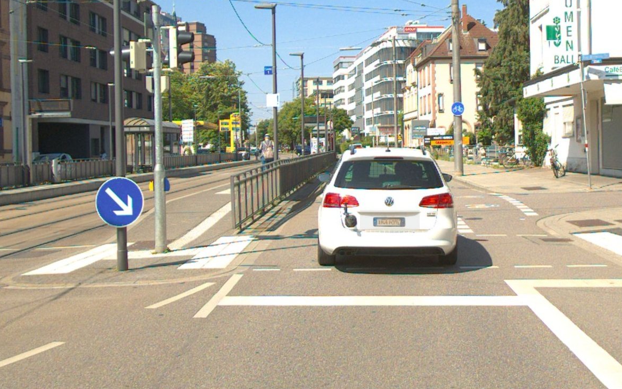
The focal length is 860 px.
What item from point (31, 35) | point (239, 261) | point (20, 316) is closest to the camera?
point (20, 316)

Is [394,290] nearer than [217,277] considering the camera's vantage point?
Yes

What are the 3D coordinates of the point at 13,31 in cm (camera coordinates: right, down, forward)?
(-1991, -1044, 5907)

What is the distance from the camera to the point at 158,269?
440 inches

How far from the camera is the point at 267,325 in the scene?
7393mm

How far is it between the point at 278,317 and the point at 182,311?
3.48ft

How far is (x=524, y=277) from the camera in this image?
32.5 feet

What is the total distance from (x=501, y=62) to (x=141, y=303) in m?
58.2

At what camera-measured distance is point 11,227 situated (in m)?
20.1

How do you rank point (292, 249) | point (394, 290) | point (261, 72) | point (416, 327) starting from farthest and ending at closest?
point (261, 72), point (292, 249), point (394, 290), point (416, 327)

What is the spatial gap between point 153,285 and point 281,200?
11297mm

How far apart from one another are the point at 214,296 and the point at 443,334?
2.73 metres

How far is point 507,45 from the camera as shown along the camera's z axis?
63685 mm

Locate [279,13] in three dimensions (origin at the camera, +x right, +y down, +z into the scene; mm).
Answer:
(-820, -4441, 22091)

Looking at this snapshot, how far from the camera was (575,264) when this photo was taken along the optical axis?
1055cm

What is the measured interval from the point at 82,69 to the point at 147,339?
6901 cm

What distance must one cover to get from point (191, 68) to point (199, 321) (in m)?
6.46

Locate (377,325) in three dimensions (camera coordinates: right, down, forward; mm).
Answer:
(570, 1051, 7321)

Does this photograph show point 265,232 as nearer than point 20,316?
No

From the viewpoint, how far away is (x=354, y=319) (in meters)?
7.70

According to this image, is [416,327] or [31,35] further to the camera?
[31,35]

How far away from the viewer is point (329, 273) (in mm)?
10261

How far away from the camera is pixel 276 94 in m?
21.6
